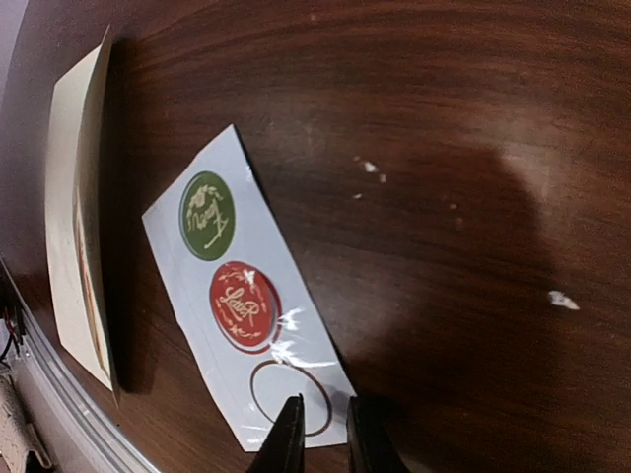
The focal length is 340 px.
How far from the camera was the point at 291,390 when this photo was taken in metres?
0.106

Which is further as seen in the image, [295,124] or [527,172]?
[295,124]

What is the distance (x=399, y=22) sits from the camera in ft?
0.259

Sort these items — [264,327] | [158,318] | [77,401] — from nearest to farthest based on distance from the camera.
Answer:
[264,327]
[158,318]
[77,401]

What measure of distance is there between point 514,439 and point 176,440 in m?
0.162

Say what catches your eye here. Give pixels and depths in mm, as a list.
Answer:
- sticker card [247,306]: 111 mm

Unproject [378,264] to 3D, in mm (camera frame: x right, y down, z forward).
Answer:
(15, 8, 89)

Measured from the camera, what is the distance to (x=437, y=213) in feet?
0.263

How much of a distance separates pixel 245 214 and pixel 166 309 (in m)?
0.065

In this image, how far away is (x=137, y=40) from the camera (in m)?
0.137

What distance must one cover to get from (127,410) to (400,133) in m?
0.222

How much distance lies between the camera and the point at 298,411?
0.082 m

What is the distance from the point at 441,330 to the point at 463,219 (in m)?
0.030

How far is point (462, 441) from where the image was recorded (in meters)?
0.080

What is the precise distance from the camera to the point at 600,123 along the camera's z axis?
0.058m

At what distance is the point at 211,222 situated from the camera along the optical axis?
0.379ft

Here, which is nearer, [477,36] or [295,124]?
[477,36]

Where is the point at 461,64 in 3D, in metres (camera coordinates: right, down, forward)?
(0.036, -0.044, 0.073)
